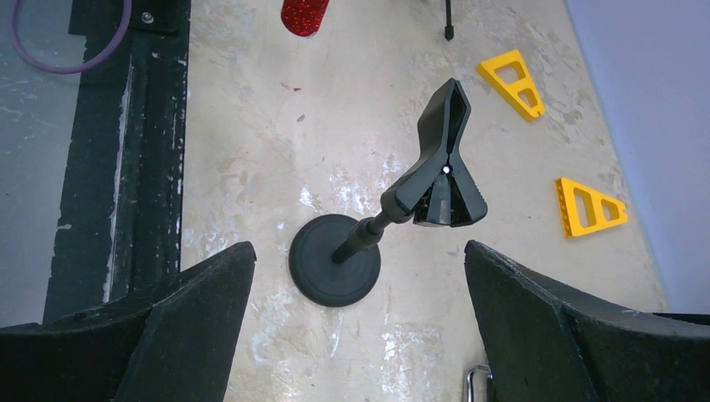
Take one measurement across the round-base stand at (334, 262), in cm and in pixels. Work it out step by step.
Physical size ~ 10.6 cm
Edges: (305, 226), (362, 297)
Apparent size = sqrt((362 - 305)**2 + (297 - 226)**2) = 91 px
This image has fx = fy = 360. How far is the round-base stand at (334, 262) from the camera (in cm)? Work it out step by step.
Distance from the camera = focal length * physical size / apparent size = 360 * 10.6 / 91 = 41.9 cm
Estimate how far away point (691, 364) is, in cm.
5.0
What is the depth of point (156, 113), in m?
0.427
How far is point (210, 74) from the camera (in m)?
0.466
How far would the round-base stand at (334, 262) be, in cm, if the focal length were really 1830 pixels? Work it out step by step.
Distance from the camera = focal length * physical size / apparent size = 1830 * 10.6 / 91 = 213.2 cm
